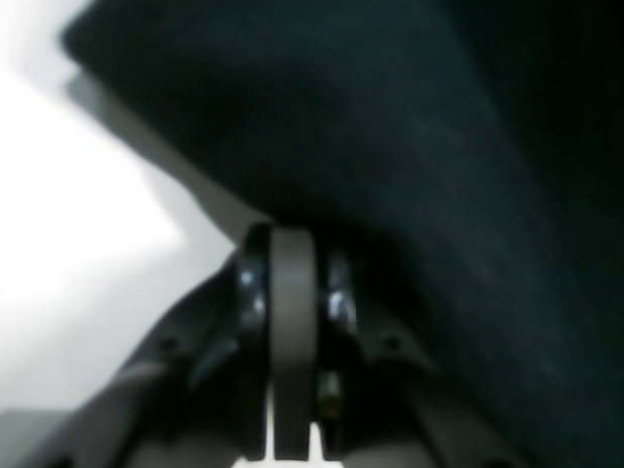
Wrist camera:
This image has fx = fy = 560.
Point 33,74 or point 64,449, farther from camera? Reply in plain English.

In terms of distance to the camera, between point 33,74 and point 64,449 the larger belongs to point 33,74.

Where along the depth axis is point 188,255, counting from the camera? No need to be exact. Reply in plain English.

In this image, the depth of point 188,255 is roughly 13 cm.

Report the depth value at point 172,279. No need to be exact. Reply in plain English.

The camera depth at point 172,279 is 12 cm.

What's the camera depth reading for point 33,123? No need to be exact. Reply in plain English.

From the lens, point 33,123 is about 11 cm away.

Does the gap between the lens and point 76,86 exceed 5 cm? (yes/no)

yes

